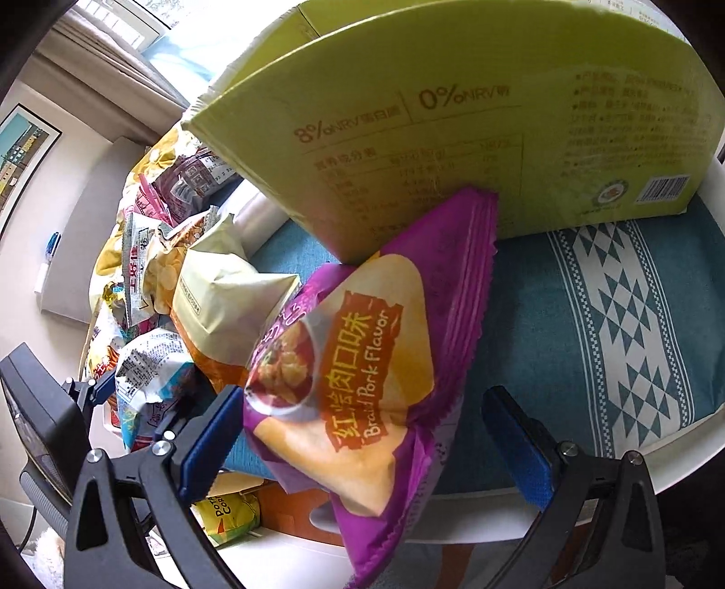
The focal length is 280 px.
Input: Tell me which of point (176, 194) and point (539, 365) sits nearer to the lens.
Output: Point (539, 365)
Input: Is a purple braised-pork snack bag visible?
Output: Yes
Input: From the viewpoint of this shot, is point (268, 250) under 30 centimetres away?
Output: Yes
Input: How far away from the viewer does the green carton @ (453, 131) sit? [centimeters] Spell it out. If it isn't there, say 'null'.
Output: Six centimetres
